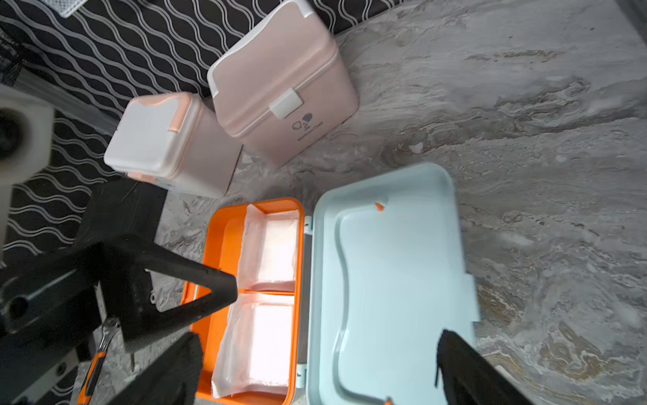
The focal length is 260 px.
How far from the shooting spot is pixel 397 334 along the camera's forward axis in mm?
294

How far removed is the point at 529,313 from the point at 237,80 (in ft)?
1.644

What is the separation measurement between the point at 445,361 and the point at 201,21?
2.382 feet

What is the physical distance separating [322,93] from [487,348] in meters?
0.399

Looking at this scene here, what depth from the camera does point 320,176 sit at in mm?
492

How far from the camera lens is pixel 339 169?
478mm

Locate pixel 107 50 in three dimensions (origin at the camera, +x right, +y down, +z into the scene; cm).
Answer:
(-52.0, -33.9, 62.2)

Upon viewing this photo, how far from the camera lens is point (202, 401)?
441 millimetres

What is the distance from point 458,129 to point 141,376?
1.485ft

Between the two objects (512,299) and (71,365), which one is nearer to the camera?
(71,365)

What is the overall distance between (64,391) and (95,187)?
47.8 cm

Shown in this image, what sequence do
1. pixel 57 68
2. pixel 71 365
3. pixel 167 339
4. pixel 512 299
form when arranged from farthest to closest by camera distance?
pixel 57 68, pixel 167 339, pixel 512 299, pixel 71 365

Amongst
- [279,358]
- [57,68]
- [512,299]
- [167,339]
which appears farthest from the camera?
[57,68]

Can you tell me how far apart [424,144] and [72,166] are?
2.968ft

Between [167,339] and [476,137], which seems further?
[167,339]

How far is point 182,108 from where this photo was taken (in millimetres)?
479

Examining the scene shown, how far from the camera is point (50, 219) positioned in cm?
65.9

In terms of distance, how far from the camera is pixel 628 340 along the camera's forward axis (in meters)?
0.270

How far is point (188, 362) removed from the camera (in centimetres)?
8.7

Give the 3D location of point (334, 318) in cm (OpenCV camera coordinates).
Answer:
(1.2, 12.9, 31.5)

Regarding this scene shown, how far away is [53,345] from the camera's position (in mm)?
141

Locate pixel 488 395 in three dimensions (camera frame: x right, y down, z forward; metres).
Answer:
(0.043, 0.047, 0.069)

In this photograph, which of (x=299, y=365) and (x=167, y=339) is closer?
(x=299, y=365)
